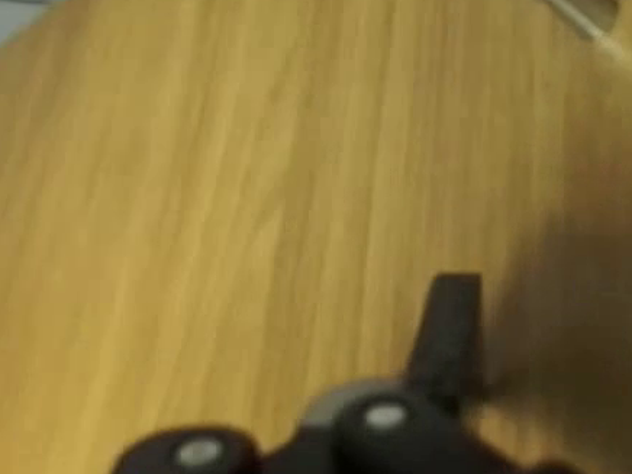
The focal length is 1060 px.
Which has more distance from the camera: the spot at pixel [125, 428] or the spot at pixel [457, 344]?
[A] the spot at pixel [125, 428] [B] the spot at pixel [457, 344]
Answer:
A
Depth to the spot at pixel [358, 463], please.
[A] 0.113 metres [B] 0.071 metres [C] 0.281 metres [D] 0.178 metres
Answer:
A
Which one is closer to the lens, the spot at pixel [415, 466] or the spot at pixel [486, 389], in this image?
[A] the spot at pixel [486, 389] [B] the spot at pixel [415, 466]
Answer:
B
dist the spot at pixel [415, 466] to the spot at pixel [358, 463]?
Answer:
0.006 metres
